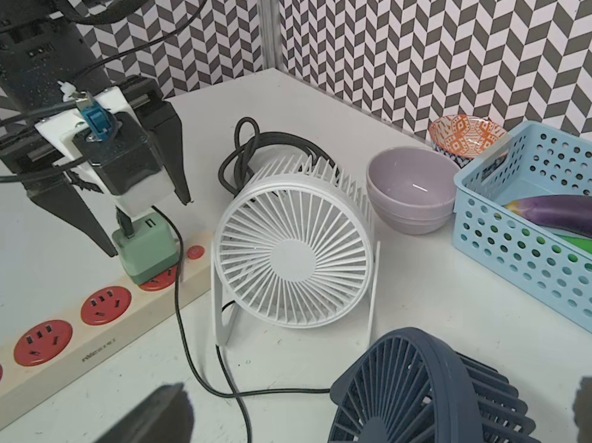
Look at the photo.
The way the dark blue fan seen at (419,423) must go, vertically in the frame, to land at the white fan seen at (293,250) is up.
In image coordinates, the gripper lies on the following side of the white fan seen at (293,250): right.
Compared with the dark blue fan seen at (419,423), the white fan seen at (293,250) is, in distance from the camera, farther.
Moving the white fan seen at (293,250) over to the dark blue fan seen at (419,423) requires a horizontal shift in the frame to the right.
